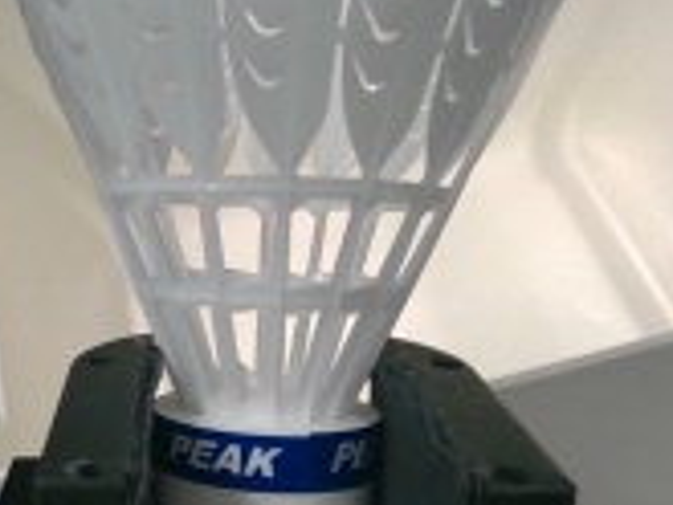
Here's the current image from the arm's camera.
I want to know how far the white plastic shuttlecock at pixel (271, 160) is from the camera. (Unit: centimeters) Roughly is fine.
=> 7 cm
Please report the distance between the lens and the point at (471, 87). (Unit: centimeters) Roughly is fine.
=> 8 cm
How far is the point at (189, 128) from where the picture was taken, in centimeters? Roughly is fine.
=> 7 cm
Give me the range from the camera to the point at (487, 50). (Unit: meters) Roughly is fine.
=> 0.08 m
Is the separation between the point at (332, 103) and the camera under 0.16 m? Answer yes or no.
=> yes
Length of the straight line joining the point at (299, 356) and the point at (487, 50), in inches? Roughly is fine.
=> 1 in
